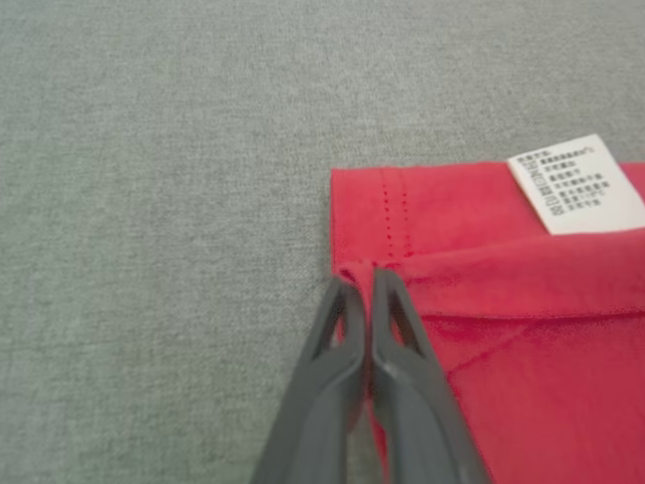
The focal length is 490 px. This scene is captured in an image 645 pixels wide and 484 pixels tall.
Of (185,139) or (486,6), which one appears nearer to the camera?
(185,139)

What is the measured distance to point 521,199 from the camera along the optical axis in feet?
0.427

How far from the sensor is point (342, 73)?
0.177 metres

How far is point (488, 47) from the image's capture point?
0.633 feet

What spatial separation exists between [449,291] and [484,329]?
12 mm

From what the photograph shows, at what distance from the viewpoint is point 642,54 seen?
0.646ft

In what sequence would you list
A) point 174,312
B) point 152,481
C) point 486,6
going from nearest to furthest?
point 152,481, point 174,312, point 486,6

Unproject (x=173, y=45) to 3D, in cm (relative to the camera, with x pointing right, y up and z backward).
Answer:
(-5.5, 7.4, -18.8)

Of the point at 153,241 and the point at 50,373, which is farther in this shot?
the point at 153,241

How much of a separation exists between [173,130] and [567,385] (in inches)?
5.22

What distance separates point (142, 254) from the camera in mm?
127

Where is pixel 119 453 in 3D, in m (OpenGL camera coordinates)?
(-0.041, -0.043, -0.099)

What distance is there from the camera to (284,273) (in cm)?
12.4

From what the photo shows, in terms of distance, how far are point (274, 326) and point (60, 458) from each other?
51 millimetres

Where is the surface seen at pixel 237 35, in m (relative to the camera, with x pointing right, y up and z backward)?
(-0.032, 0.080, -0.194)

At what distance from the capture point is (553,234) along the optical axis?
0.121 meters

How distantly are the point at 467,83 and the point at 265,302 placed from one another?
4.49 inches

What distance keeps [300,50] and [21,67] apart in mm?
100

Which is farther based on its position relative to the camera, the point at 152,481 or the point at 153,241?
the point at 153,241

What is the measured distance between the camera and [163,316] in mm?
116

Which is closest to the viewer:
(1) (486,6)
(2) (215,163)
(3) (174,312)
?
(3) (174,312)

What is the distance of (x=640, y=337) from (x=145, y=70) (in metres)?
0.175

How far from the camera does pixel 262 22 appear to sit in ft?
0.661
